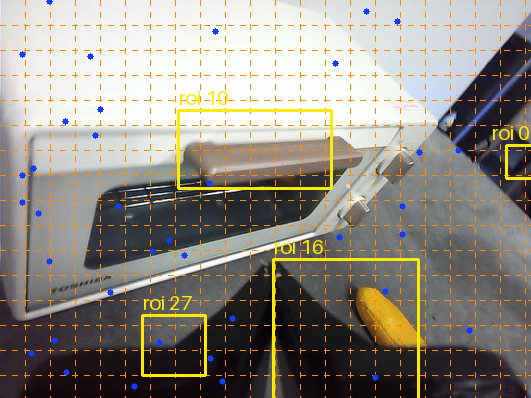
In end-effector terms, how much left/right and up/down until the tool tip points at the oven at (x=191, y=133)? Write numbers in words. Left four centimetres, up three centimetres
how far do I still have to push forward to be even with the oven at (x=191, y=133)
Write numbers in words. Nine centimetres
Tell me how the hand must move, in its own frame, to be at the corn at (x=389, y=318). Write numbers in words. Right thirteen centimetres, down nineteen centimetres, forward twenty-two centimetres
